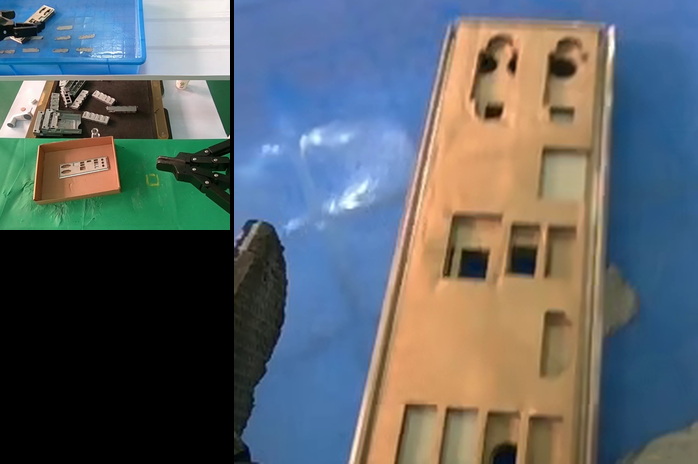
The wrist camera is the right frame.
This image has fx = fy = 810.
How far do you reckon the surface at (585, 379) is from the surface at (544, 72)? Round it. Reply in plain English. It comes to 0.10 m.
Estimate the camera's range to the plate @ (507, 306). Round it. Reply in plain English. Approximately 0.19 m.
In this photo, does the surface at (384, 327) lie less than 0.4 m from the point the shot was taken from? Answer yes or no. yes
How far is the surface at (512, 351) from where the picture was taken? Round it. Reply in plain English. 0.19 m or so.
What is the depth value of the surface at (544, 72)? Round it. Reply in plain English. 0.24 m, roughly.
